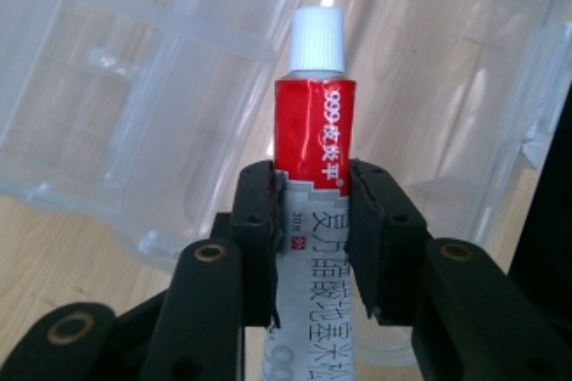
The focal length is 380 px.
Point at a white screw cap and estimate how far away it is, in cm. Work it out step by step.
Position in the image: (315, 55)
Opposite edges: (316, 7), (316, 69)
Size in pixels = 69 - 7 = 62 px
True size: about 1.5 cm
Depth = focal length * true size / size in pixels = 380 * 1.5 / 62 = 9.2 cm
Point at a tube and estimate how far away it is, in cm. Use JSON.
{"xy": [308, 350], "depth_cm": 9.6}
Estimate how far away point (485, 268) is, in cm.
6.7
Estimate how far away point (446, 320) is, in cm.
6.2
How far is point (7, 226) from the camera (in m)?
0.323
